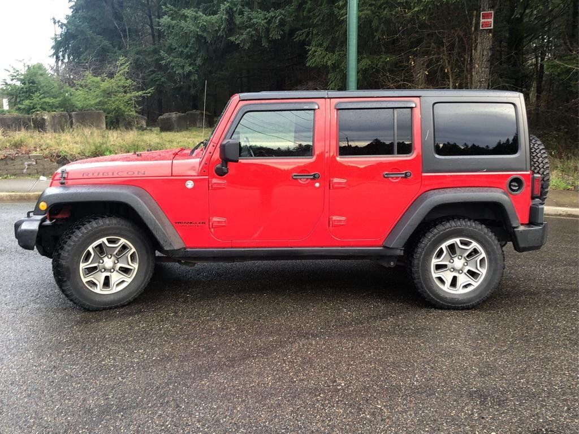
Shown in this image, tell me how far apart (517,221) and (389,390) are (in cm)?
209

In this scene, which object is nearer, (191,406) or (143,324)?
(191,406)

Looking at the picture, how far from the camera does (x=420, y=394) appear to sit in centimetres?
277

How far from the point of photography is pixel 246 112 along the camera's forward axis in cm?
399

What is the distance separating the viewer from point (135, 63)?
2788cm

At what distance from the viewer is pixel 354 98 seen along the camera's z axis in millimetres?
4008

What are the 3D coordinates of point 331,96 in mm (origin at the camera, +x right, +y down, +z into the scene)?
(362, -1046, 4000)

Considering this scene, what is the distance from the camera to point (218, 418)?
254 cm

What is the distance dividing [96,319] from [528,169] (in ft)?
12.9

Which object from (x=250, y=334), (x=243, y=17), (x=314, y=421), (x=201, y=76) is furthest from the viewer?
(x=201, y=76)

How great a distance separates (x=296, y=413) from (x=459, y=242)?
222 cm

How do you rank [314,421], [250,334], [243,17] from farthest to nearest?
[243,17] > [250,334] > [314,421]

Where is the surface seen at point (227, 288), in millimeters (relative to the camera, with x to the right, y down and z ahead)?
(-625, 722, 4637)

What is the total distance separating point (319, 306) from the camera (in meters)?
4.16

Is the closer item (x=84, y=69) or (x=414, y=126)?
(x=414, y=126)

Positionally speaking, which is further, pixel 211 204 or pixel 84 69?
pixel 84 69

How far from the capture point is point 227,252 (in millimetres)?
4031

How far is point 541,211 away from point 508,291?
944 millimetres

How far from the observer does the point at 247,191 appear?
3.95 m

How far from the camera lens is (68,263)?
384 centimetres

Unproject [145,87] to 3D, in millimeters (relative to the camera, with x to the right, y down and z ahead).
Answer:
(-8739, -7846, 27906)

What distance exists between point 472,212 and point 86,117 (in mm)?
14926

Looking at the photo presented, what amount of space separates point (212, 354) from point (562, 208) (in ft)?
25.9
